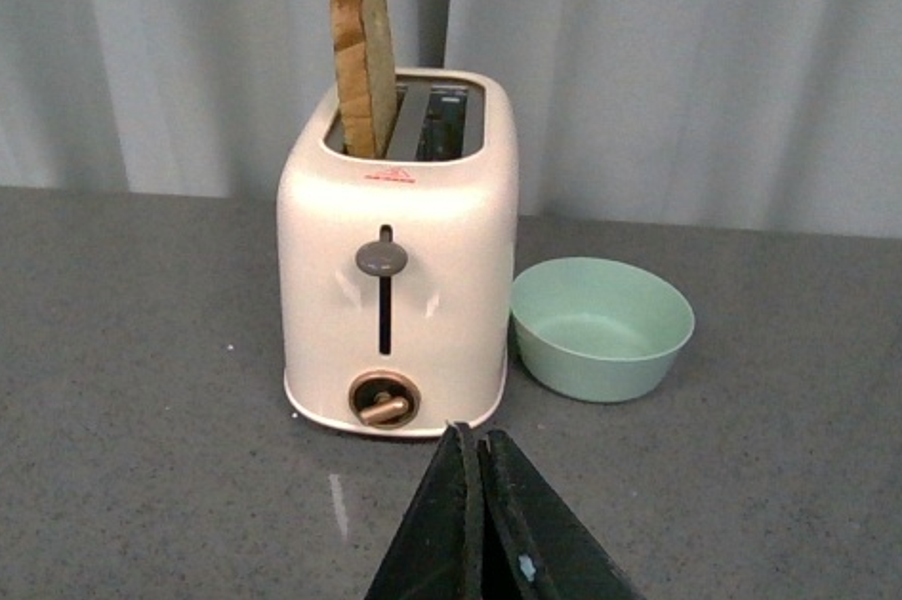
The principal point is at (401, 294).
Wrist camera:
How is the cream toaster positioned relative to the camera? Give its x, y, z in centimeters, where the axes are x forward, y left, z up.

(35.3, 0.3, 2.3)

